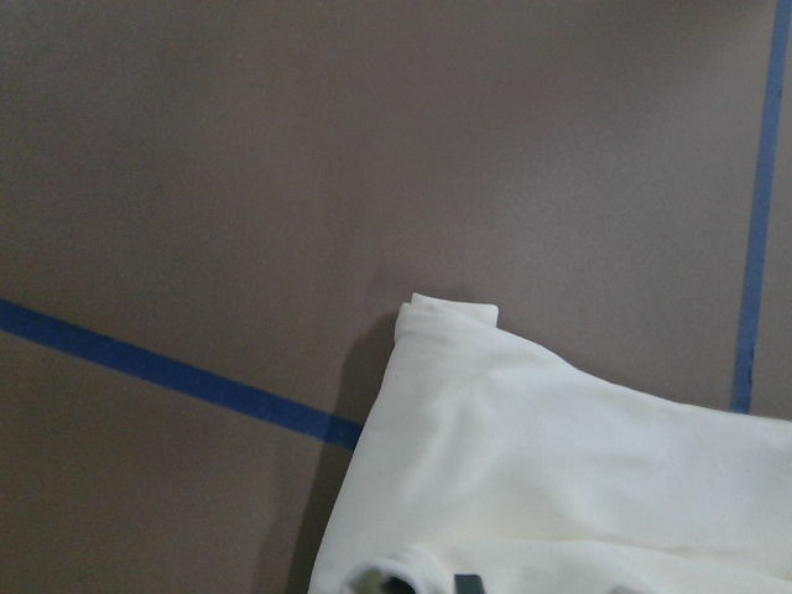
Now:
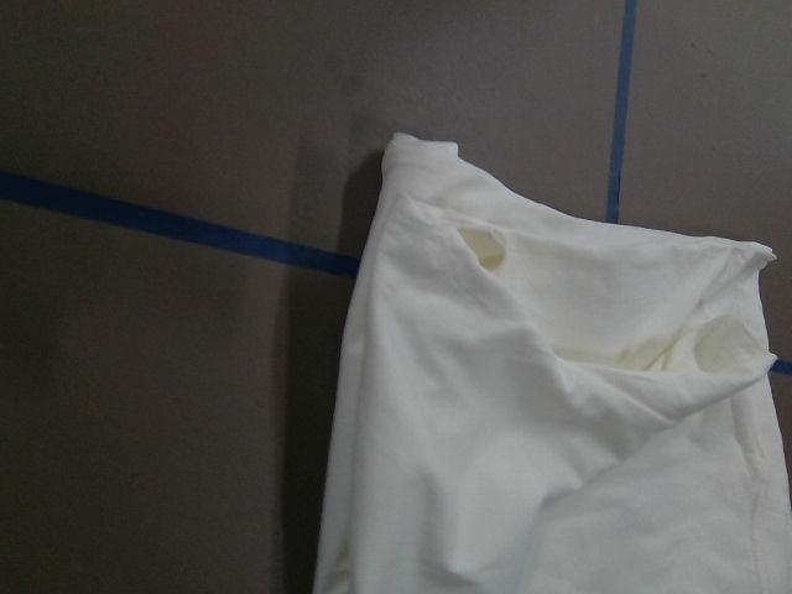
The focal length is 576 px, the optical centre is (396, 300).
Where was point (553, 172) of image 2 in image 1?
[650, 336]
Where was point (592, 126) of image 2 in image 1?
[709, 282]
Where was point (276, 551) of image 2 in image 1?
out of view
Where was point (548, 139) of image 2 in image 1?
[644, 294]
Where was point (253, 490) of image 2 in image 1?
out of view
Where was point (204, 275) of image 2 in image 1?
[164, 425]
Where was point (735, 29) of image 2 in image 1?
out of view
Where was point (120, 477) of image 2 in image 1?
out of view
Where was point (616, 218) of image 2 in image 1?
[747, 405]
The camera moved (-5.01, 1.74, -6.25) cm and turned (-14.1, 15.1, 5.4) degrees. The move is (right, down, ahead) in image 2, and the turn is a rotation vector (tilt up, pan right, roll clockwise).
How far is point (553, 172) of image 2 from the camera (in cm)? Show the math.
Match in image 1: (650, 336)
Lens distortion: small
Without the rotation = (650, 336) rotated by (14.1, -15.1, -5.4) degrees = (482, 179)
Parallax in x = 482 - 553 = -71 px
Pixels from centre = 482 - 396 = 86 px
Depth = (focal length * move right - pixels from centre * move ahead) / parallax = (576 * (-5.01) - 86 * (-6.25)) / (-71) = (-2885.76 - (-537.5)) / (-71) = -2348.26 / (-71) = 33.1 cm
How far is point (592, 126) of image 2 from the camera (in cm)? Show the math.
Match in image 1: (709, 282)
Lens distortion: small
Without the rotation = (709, 282) rotated by (14.1, -15.1, -5.4) degrees = (532, 123)
Parallax in x = 532 - 592 = -60 px
Pixels from centre = 532 - 396 = 136 px
Depth = (focal length * move right - pixels from centre * move ahead) / parallax = (576 * (-5.01) - 136 * (-6.25)) / (-60) = (-2885.76 - (-850)) / (-60) = -2035.76 / (-60) = 33.9 cm
